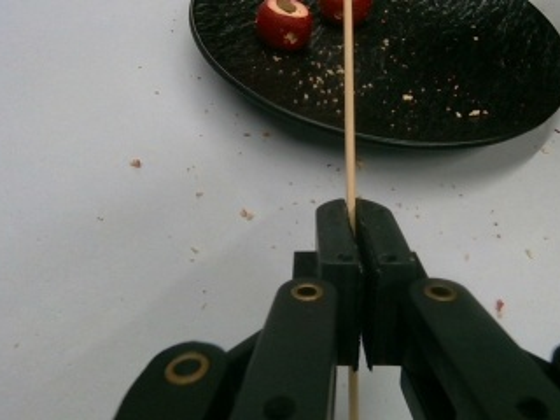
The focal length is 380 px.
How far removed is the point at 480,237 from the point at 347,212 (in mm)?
86

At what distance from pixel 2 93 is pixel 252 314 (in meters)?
0.164

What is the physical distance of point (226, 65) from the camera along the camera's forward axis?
175mm

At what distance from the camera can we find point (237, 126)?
18.3 centimetres

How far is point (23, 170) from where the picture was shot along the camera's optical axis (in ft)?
0.539

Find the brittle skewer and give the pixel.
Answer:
(347, 105)

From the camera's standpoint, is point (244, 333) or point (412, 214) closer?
point (244, 333)

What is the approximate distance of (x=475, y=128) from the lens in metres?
0.162

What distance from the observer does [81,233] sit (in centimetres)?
14.8

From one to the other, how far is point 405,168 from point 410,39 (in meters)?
0.099

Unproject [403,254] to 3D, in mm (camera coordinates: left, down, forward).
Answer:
(-25, 9, 76)

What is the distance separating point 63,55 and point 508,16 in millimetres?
261

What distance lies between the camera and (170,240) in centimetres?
14.7

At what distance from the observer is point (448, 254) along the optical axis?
146 millimetres

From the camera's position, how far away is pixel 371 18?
0.232 metres

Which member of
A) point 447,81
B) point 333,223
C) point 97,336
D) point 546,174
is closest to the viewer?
point 333,223

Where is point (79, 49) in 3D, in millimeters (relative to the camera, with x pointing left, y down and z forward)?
(108, -87, 213)

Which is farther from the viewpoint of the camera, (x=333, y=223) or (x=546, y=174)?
(x=546, y=174)
